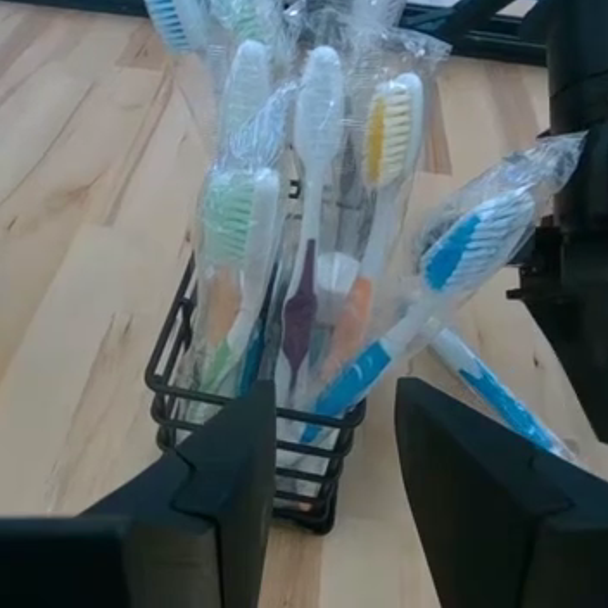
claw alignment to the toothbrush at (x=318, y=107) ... Left 0.003 metres, then up 0.053 metres
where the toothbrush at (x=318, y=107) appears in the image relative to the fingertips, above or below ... Above
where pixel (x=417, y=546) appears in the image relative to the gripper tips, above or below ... Below
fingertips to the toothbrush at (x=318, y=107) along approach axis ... 0.065 metres
